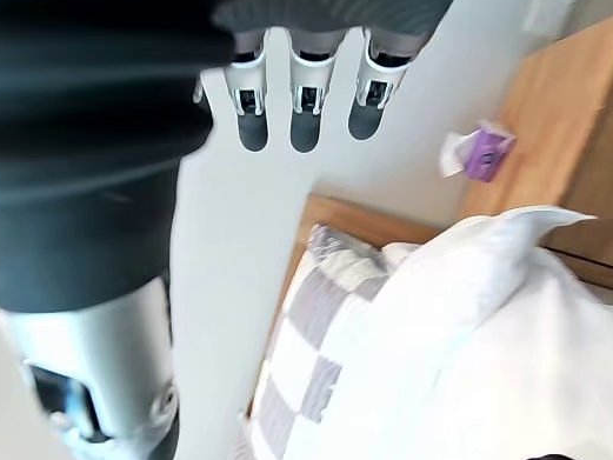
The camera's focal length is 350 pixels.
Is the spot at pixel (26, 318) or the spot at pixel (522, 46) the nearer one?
Looks like the spot at pixel (26, 318).

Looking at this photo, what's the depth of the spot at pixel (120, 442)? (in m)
The spot at pixel (120, 442) sits about 0.10 m away.

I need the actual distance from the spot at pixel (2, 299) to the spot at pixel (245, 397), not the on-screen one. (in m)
Around 1.22 m, point to point.

